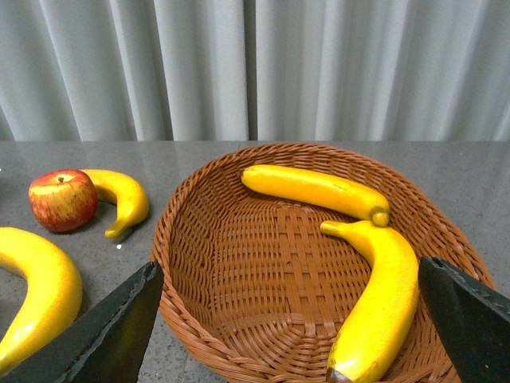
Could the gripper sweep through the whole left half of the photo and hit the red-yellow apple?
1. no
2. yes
2
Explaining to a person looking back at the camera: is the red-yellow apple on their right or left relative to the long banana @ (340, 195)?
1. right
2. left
1
